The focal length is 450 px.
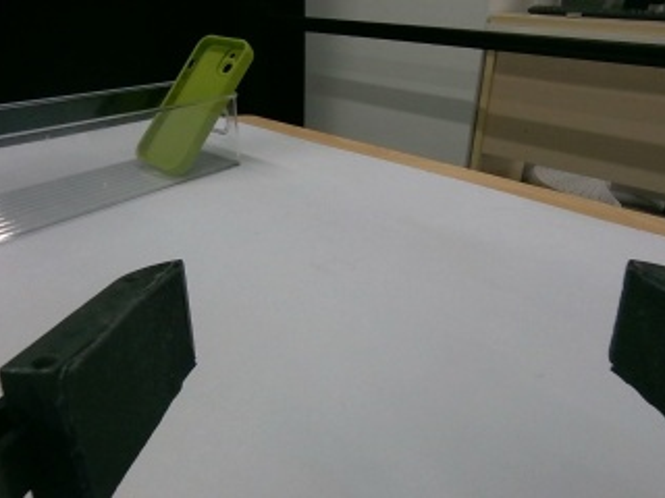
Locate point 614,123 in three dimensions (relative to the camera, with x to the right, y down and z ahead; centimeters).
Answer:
(80.7, -36.1, 123.7)

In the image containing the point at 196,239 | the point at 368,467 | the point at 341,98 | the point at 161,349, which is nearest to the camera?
the point at 161,349

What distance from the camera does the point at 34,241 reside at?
0.339 metres

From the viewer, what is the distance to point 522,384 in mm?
215

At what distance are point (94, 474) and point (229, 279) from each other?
23.4 cm

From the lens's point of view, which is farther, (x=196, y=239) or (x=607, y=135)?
(x=607, y=135)

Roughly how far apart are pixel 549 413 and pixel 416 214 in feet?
0.704

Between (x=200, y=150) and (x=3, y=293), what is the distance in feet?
0.721

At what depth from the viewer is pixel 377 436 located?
0.191 meters

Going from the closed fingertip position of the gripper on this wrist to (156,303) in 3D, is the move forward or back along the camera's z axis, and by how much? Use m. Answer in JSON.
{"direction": "back", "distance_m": 0.029}

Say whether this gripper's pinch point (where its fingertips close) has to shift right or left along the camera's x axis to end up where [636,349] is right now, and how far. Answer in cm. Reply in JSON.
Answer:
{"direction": "right", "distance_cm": 4.4}

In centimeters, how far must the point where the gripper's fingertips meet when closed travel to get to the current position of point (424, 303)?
16.8

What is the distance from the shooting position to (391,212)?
1.269 feet

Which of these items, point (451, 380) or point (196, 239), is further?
point (196, 239)

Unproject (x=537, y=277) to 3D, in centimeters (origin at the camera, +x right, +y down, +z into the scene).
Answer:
(13.9, 1.9, 29.7)

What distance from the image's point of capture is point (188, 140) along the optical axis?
43.1 centimetres

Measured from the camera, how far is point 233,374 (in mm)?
223

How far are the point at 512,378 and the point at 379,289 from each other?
3.84 inches

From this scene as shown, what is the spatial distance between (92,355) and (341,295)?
0.718ft

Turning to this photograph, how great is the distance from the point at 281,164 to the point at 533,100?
45.57 inches

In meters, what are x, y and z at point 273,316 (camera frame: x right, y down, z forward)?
(-0.033, 0.039, 0.262)

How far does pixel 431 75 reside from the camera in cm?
149.5

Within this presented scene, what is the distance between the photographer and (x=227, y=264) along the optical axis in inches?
12.28

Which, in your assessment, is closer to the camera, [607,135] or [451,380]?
[451,380]

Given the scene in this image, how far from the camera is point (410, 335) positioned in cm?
24.7

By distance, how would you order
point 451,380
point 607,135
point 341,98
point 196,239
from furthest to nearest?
1. point 341,98
2. point 607,135
3. point 196,239
4. point 451,380

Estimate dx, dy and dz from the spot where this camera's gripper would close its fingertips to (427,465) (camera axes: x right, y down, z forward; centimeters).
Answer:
(2.2, 8.0, 6.6)
